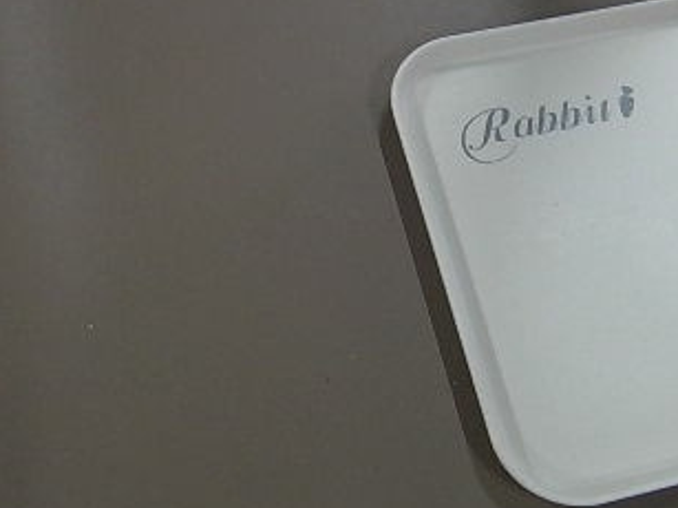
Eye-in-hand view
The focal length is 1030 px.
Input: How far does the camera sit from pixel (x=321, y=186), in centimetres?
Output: 45.7cm, roughly.
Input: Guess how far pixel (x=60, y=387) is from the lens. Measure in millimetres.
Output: The camera is 415mm from pixel (x=60, y=387).
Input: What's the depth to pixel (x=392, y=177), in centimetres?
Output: Depth: 46.1cm.
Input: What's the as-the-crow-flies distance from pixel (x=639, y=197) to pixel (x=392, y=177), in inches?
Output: They're about 4.4in apart.
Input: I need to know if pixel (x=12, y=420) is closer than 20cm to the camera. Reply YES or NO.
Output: NO
